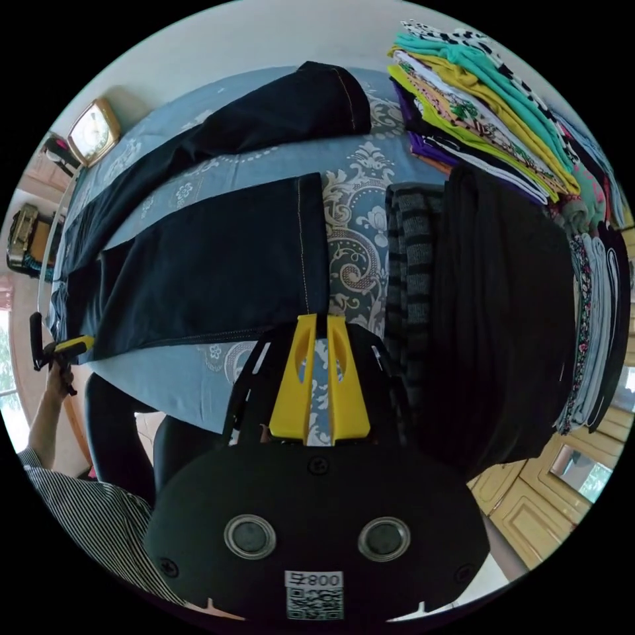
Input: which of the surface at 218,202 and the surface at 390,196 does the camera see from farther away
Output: The surface at 218,202.
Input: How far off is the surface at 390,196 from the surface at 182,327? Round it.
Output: 36 cm.
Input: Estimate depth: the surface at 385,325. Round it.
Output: 23 cm.
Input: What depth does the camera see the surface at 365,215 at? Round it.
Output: 26 cm.
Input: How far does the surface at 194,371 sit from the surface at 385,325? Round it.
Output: 31 cm.
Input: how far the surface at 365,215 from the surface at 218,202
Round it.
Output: 25 cm.
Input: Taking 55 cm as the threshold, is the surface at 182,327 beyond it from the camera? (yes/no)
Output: No.
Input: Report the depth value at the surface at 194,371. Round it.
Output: 26 cm.
